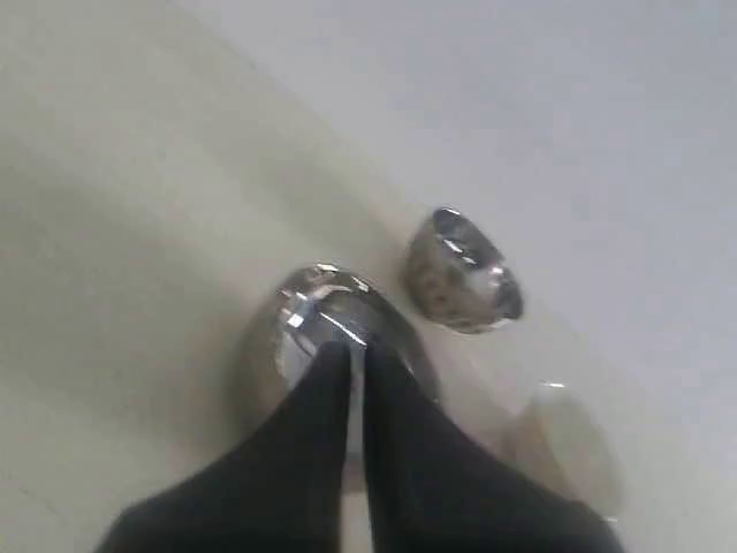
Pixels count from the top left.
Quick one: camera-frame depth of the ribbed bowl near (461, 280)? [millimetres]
512 mm.

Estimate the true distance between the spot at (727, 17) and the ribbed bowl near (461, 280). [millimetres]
341 mm.

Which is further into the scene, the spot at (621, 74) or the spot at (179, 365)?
The spot at (621, 74).

